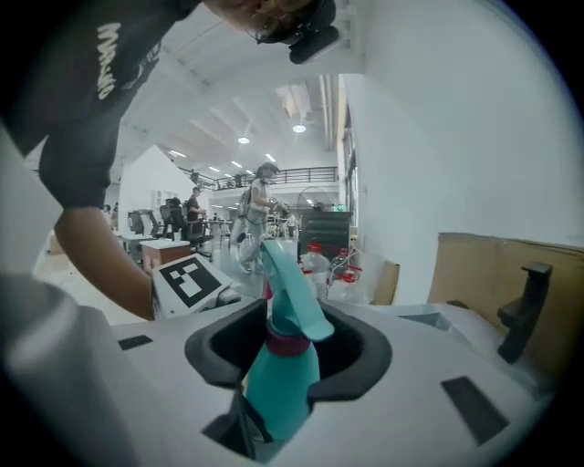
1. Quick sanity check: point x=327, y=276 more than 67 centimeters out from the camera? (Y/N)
Y
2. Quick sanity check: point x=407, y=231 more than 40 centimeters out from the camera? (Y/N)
Y
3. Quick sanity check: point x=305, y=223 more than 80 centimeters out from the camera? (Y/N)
Y
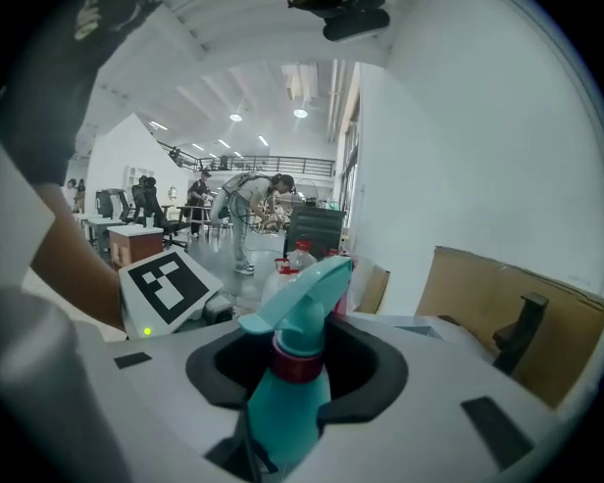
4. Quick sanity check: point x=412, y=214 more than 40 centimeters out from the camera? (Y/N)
Y
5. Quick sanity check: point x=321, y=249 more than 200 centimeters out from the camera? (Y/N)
N
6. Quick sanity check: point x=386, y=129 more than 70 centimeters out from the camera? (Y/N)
Y
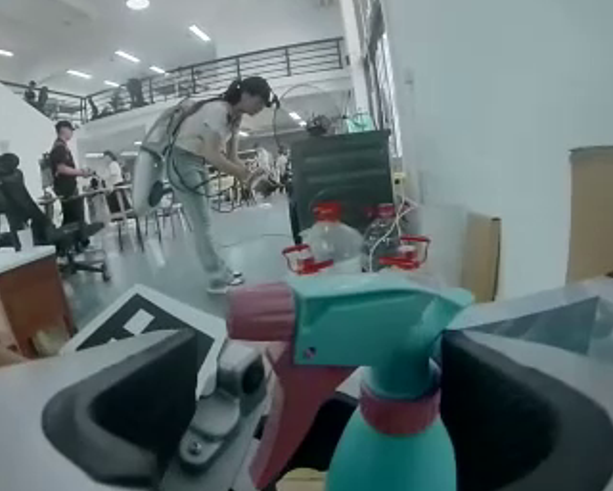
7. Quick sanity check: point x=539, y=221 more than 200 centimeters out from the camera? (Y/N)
N
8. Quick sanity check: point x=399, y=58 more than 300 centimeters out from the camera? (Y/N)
N
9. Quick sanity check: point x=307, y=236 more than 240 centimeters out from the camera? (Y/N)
N
